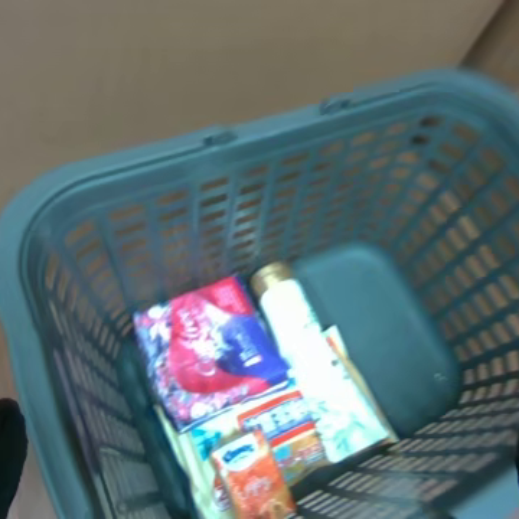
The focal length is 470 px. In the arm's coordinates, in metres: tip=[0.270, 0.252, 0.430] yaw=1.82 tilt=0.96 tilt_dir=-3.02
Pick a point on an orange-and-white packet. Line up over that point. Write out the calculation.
Orange-and-white packet: at (242, 459)
Going straight down, the gripper lands at: (183, 490)
Error right in the image ≈ 0.049 m
Error up in the image ≈ 0.025 m
Image right, in the arm's axes = (cos(yaw), sin(yaw)) = (cos(1.82), sin(1.82)) = (-0.247, 0.969)
Image up, in the arm's axes = (-sin(yaw), cos(yaw)) = (-0.969, -0.247)
Move = error right × image right + error up × image up = 0.049 × (-0.247, 0.969) + 0.025 × (-0.969, -0.247) = (-0.036, 0.041) m
Goal = tip + move = (0.270, 0.252) + (-0.036, 0.041) = (0.234, 0.293) m
Length of the move = √((-0.036)² + 0.041²) = 0.055 m
Lined up to begin with (within 0.02 m)? 0.055 ≥ 0.02, so no
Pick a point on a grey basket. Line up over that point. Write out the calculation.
Grey basket: at (415, 170)
Going straight down, the gripper lands at: (183, 490)
Error right in the image ≈ 0.211 m
Error up in the image ≈ 0.301 m
Image right, in the arm's axes = (cos(yaw), sin(yaw)) = (cos(1.82), sin(1.82)) = (-0.247, 0.969)
Image up, in the arm's axes = (-sin(yaw), cos(yaw)) = (-0.969, -0.247)
Move = error right × image right + error up × image up = 0.211 × (-0.247, 0.969) + 0.301 × (-0.969, -0.247) = (-0.344, 0.130) m
Goal = tip + move = (0.270, 0.252) + (-0.344, 0.130) = (-0.074, 0.382) m
Length of the move = √((-0.344)² + 0.130²) = 0.368 m
Lined up to begin with (within 0.02 m)? 0.368 ≥ 0.02, so no
